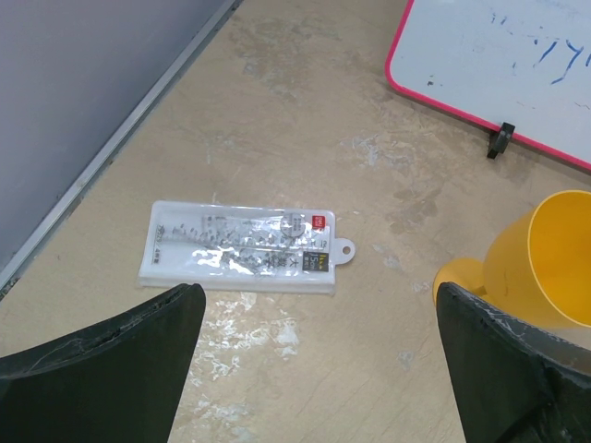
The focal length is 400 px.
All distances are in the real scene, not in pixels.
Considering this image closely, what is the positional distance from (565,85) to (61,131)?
0.493 meters

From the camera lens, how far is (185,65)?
468mm

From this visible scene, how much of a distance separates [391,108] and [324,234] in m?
0.172

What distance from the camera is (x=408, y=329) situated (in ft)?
1.188

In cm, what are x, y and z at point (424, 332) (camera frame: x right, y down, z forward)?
(12.2, 10.5, 36.2)

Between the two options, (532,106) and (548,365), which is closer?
(548,365)

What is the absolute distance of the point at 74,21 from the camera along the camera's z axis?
0.355 m

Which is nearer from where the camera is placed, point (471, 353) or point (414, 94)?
point (471, 353)

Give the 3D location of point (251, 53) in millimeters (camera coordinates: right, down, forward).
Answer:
(-48, -190, 459)

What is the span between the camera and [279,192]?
404mm

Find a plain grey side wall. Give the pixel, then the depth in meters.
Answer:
(34,74), 0.347 meters

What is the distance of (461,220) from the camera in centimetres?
40.0

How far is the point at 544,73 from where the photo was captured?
1.211 ft

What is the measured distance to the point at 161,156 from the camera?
1.356 feet

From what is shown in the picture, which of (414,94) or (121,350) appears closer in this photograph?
(121,350)

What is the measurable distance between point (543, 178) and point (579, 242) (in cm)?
18.4

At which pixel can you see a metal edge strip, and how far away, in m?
(99, 157), 0.424 m

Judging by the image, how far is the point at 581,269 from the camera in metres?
0.265

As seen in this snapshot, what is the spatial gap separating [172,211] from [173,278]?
0.064 m
